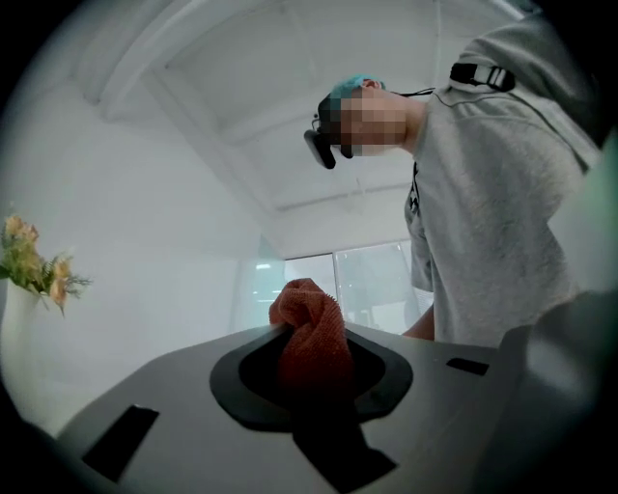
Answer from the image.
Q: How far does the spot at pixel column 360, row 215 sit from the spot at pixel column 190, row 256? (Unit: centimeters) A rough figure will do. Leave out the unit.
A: 223
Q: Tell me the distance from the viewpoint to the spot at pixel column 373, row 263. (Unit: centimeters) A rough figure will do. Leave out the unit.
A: 204
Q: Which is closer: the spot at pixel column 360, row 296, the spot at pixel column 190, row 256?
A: spot at pixel column 190, row 256
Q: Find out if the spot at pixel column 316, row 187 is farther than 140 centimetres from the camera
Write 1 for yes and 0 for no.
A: 1
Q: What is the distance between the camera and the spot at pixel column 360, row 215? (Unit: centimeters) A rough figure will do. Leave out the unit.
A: 222
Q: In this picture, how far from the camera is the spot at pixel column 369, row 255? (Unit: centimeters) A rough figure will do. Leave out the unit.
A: 208
